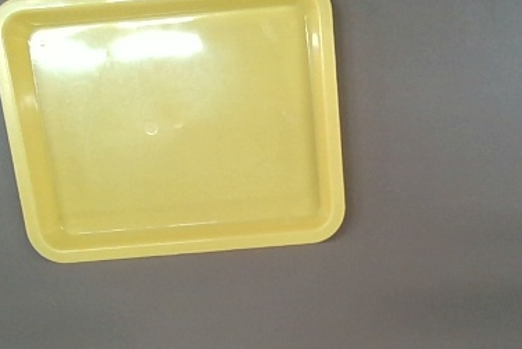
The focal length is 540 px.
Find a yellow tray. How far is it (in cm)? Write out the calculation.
Location: (171, 111)
Edge pixels: (8, 133), (336, 105)
Size in the image = sqrt((336 - 8)^2 + (133 - 105)^2) = 329 px
True size: about 33.2 cm
Depth = focal length * true size / size in the image = 540 * 33.2 / 329 = 54.5 cm
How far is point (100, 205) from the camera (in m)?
0.579
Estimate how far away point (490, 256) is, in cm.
59.0
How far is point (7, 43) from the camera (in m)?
0.524
